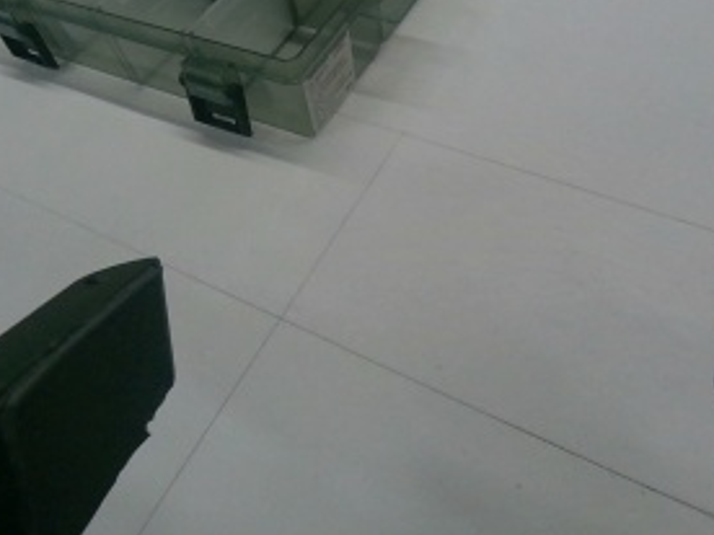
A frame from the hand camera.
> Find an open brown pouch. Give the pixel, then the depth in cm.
not in frame
